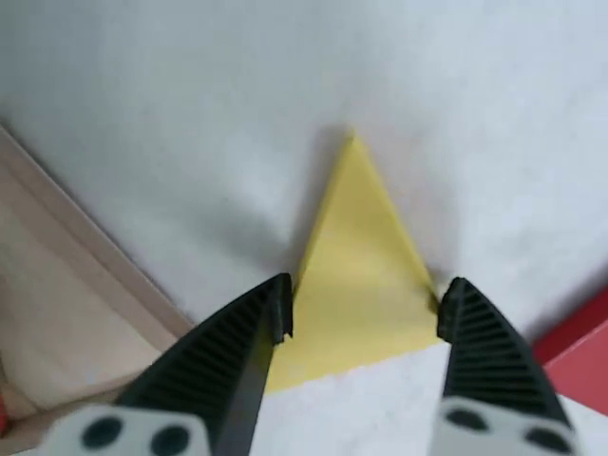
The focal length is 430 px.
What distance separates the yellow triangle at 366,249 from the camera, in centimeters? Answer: 11.4 centimeters
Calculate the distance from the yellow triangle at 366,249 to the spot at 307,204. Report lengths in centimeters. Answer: 2.0 centimeters
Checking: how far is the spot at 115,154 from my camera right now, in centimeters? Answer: 11.4 centimeters
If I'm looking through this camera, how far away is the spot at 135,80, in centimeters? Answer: 10.3 centimeters
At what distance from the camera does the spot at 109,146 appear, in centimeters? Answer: 11.3 centimeters
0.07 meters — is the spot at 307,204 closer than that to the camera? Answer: no
